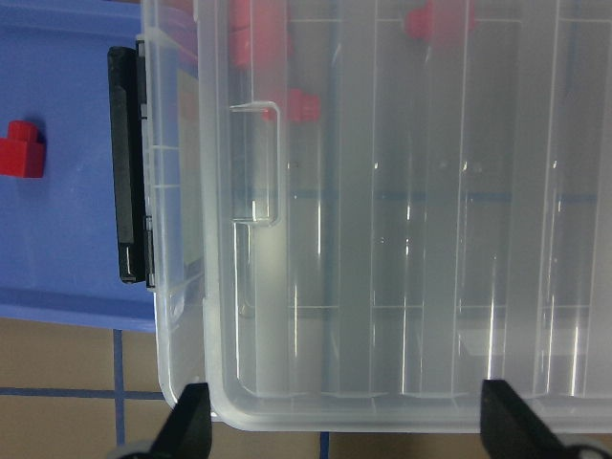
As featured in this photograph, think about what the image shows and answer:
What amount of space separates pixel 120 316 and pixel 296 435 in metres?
0.244

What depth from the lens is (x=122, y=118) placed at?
327mm

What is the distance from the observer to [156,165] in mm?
311

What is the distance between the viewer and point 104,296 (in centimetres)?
49.6

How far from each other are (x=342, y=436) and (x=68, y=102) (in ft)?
1.579

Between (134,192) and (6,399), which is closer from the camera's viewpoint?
(134,192)

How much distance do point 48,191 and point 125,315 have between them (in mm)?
159

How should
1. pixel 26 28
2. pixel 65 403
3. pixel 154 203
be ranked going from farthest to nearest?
pixel 65 403
pixel 26 28
pixel 154 203

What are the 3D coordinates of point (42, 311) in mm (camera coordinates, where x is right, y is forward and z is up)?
(-288, 480, -87)

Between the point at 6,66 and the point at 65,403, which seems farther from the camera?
the point at 65,403

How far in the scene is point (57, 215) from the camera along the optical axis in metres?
0.486

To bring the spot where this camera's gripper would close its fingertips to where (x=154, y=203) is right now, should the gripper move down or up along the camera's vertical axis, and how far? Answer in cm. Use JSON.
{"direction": "up", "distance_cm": 7.7}

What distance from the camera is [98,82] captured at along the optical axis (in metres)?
0.467

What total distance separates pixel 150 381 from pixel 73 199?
222 millimetres

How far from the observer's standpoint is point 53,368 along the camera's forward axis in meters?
0.510

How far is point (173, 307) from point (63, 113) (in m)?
0.279

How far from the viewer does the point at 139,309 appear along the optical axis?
0.488 meters

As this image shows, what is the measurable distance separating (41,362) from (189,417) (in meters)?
0.484

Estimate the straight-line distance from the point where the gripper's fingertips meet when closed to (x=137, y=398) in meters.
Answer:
0.434

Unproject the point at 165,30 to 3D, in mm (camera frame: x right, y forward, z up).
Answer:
(-100, 311, 141)

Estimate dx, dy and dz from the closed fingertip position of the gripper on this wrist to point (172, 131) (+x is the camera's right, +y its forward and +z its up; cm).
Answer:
(-11.1, 16.2, 13.0)

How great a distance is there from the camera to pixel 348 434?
51.9cm

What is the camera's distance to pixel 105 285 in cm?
49.5

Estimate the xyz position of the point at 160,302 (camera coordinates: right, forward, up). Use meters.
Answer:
(-0.109, 0.327, -0.053)

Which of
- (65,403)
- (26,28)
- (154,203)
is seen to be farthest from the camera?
(65,403)

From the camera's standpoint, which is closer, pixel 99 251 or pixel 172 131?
pixel 172 131
